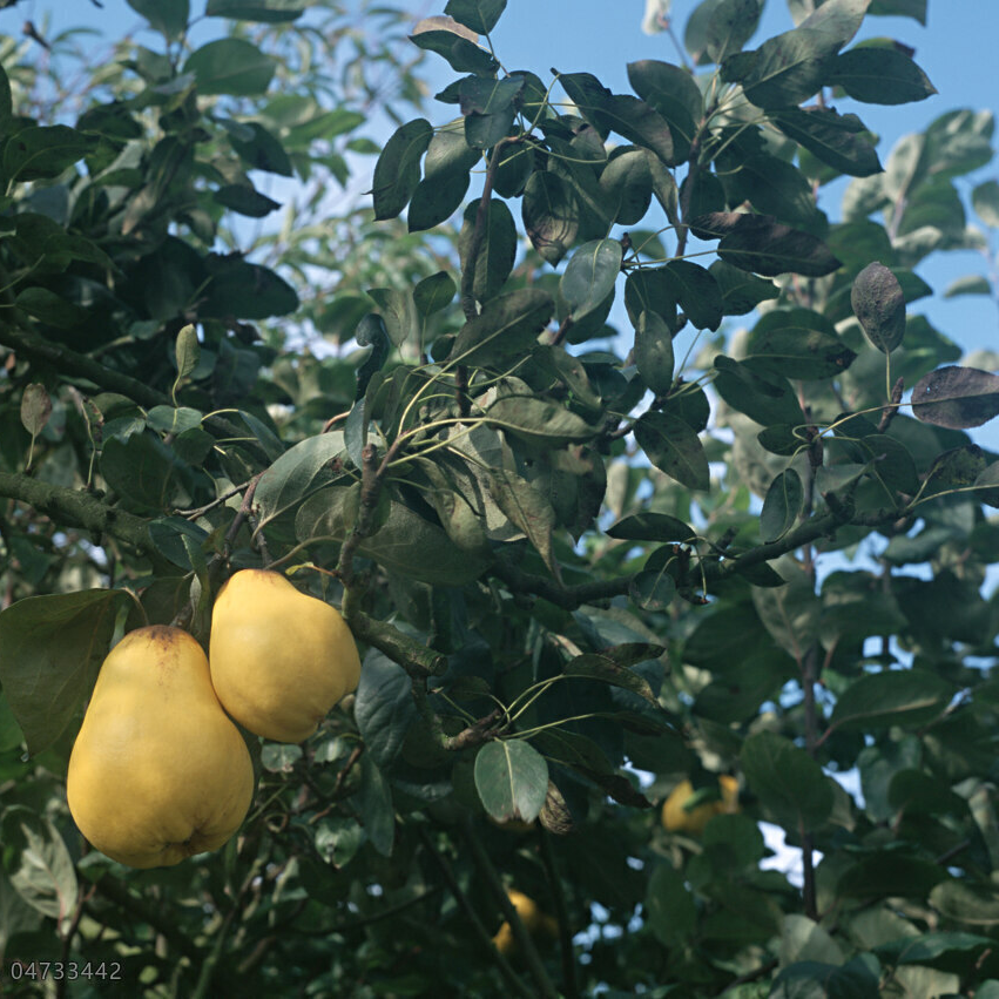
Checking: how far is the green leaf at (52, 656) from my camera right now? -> Around 657 mm.
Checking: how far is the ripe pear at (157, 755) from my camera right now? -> Around 601 mm.
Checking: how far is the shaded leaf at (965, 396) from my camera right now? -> Around 672 mm.
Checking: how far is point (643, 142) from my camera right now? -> Around 721 mm.
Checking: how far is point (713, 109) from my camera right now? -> Around 758 mm.
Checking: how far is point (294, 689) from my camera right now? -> Around 603 mm.
